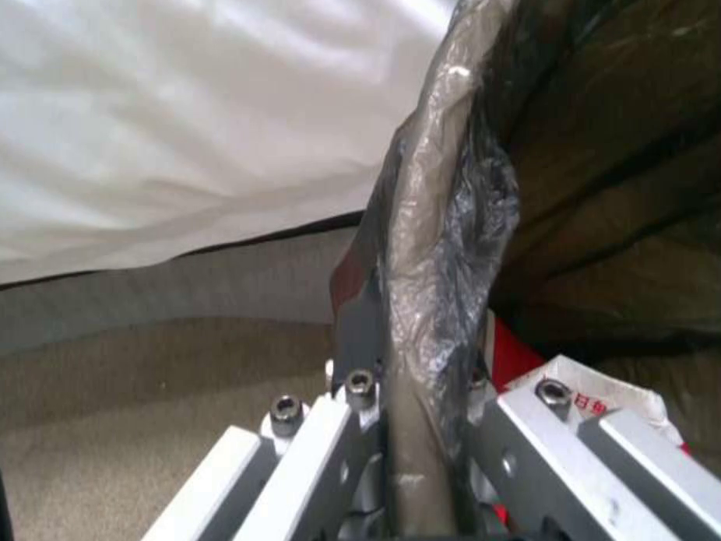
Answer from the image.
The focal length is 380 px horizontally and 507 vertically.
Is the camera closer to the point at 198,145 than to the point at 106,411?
Yes
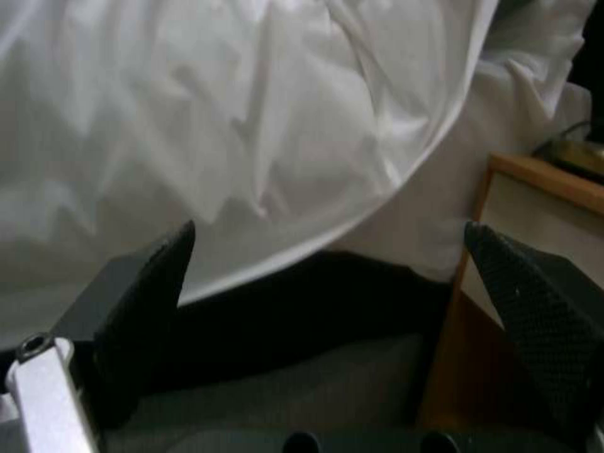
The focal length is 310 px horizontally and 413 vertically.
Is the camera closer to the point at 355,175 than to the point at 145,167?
No
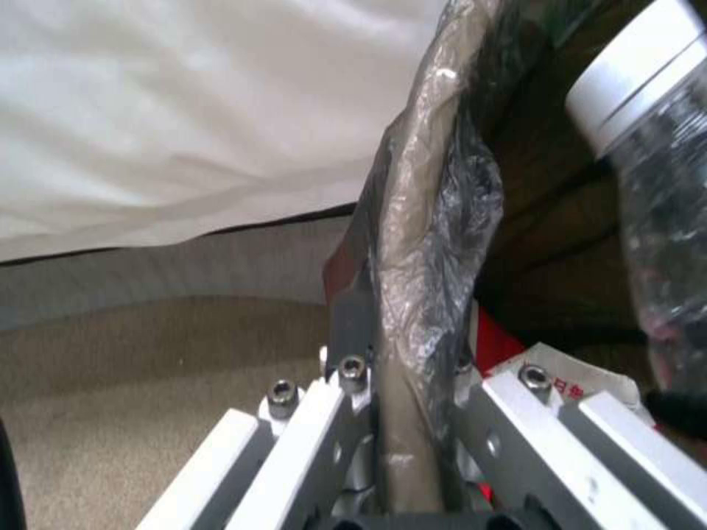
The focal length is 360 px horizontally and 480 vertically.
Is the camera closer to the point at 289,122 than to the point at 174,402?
Yes
